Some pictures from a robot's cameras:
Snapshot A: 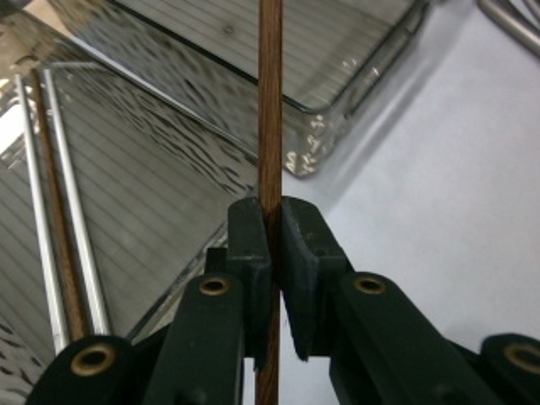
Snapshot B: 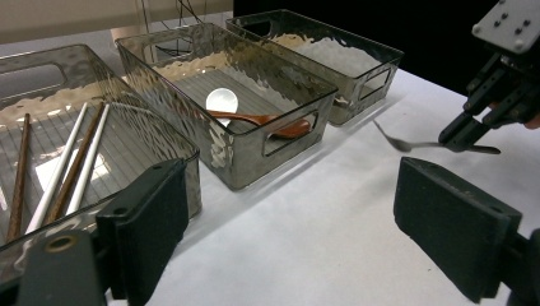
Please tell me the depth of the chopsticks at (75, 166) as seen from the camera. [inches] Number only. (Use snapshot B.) 11.1
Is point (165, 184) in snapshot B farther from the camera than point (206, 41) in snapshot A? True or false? False.
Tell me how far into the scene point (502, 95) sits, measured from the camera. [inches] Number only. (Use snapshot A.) 10.4
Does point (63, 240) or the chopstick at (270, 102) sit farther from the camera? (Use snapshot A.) point (63, 240)
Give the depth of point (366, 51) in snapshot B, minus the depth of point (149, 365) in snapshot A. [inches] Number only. 16.0
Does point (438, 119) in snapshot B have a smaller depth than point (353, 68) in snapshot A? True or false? False.
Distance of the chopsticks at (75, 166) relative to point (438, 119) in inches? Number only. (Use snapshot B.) 19.7
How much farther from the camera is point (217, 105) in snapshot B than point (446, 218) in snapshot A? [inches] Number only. 5.4
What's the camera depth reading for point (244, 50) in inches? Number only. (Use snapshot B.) 16.4
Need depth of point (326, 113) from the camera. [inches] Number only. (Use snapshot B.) 13.0
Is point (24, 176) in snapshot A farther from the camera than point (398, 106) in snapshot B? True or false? False.
